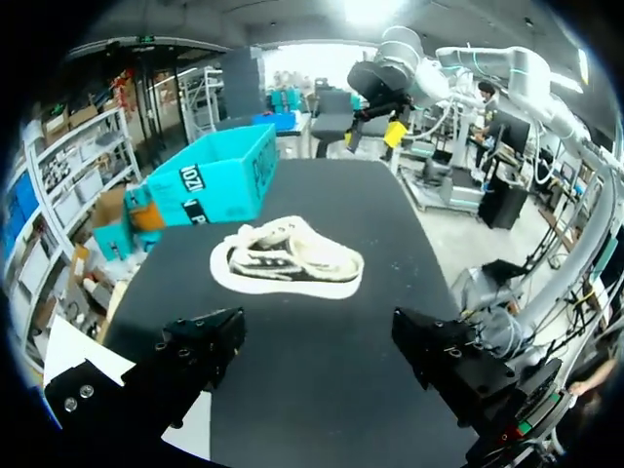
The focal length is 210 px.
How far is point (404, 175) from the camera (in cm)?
216.3
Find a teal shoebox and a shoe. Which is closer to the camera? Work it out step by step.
Teal shoebox: pixel (217, 179), depth: about 39.4 cm
Shoe: pixel (283, 255), depth: about 26.3 cm
Compare the depths: 26.3 < 39.4
Closer to the camera: shoe
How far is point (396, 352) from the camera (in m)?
0.249
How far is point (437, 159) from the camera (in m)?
2.037
